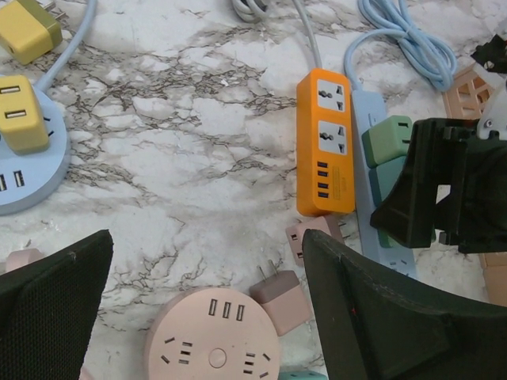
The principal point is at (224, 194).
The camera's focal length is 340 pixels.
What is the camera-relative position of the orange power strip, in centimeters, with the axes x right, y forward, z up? (10.0, 34.1, 2.3)
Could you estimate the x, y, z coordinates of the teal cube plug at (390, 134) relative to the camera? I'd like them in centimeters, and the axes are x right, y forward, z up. (16.0, 33.0, 5.7)
